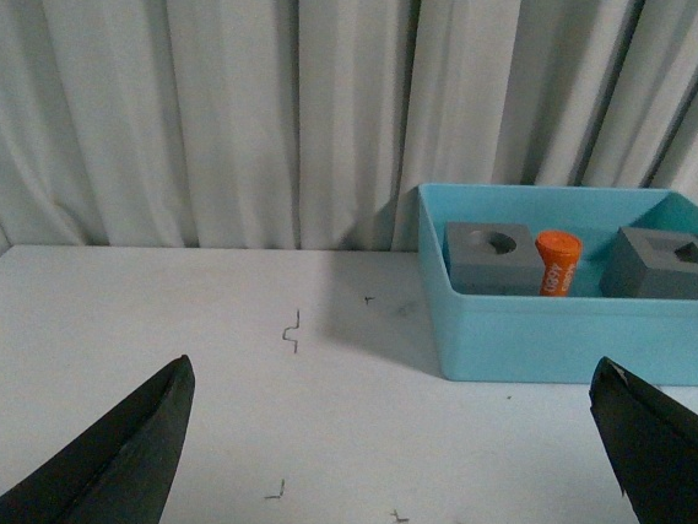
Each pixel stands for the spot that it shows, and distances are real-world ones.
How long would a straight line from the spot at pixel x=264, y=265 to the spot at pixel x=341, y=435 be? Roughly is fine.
274mm
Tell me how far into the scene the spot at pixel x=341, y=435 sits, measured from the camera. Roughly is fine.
411mm
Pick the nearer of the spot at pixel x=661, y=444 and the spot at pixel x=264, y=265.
the spot at pixel x=661, y=444
